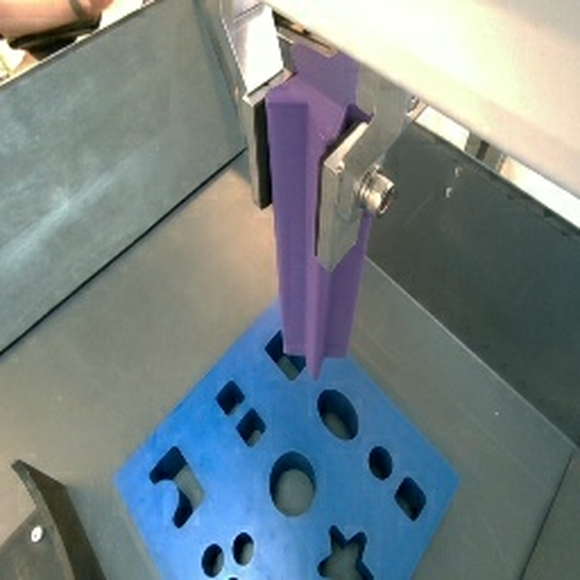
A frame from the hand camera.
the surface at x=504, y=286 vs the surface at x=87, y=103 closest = The surface at x=504, y=286
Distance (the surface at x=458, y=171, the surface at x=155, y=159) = 39.8 centimetres
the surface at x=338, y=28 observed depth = 7.9 centimetres
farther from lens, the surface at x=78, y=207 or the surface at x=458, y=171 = The surface at x=78, y=207
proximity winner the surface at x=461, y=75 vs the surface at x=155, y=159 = The surface at x=461, y=75
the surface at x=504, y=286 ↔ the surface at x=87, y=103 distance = 51.2 centimetres
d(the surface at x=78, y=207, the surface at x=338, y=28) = 48.2 centimetres
